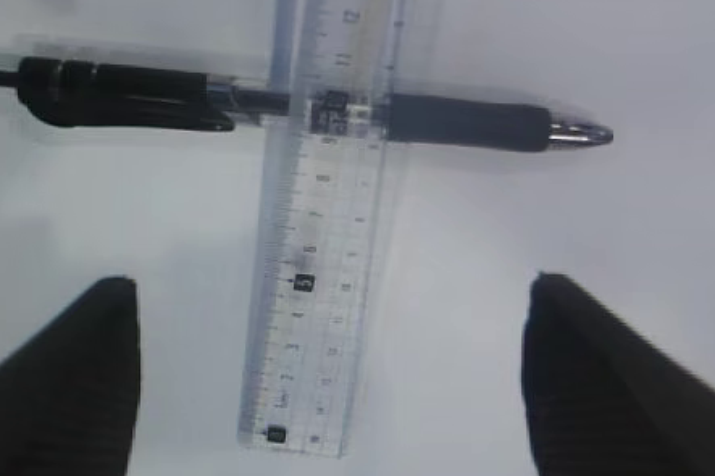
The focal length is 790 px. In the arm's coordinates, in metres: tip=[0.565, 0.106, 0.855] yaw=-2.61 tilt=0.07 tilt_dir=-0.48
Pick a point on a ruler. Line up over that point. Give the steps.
Ruler: at (341, 168)
Spot straight below the gripper: (340, 162)
Error right in the picture ≈ 0.000 m
Error up in the picture ≈ -0.002 m
Picture right, in the arm's axes = (cos(yaw), sin(yaw)) = (cos(-2.61), sin(-2.61)) = (-0.862, -0.507)
Picture up, in the arm's axes = (-sin(yaw), cos(yaw)) = (0.507, -0.862)
Move = error right * picture right + error up * picture up = 0.000 * (-0.862, -0.507) + (-0.002) * (0.507, -0.862) = (-0.001, 0.002) m
Goal = tip + move = (0.565, 0.106) + (-0.001, 0.002) = (0.564, 0.108) m
Length of the move = sqrt((-0.001)^2 + 0.002^2) = 0.002 m
Lined up already (within 0.02 m)? 0.002 < 0.02, so yes
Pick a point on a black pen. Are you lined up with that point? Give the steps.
Black pen: at (286, 105)
Spot straight below the gripper: (340, 162)
Error right in the picture ≈ -0.013 m
Error up in the picture ≈ 0.013 m
Picture right, in the arm's axes = (cos(yaw), sin(yaw)) = (cos(-2.61), sin(-2.61)) = (-0.862, -0.507)
Picture up, in the arm's axes = (-sin(yaw), cos(yaw)) = (0.507, -0.862)
Move = error right * picture right + error up * picture up = -0.013 * (-0.862, -0.507) + 0.013 * (0.507, -0.862) = (0.018, -0.005) m
Goal = tip + move = (0.565, 0.106) + (0.018, -0.005) = (0.583, 0.101) m
Length of the move = sqrt(0.018^2 + (-0.005)^2) = 0.019 m
Lined up (within 0.02 m)? 0.019 < 0.02, so yes
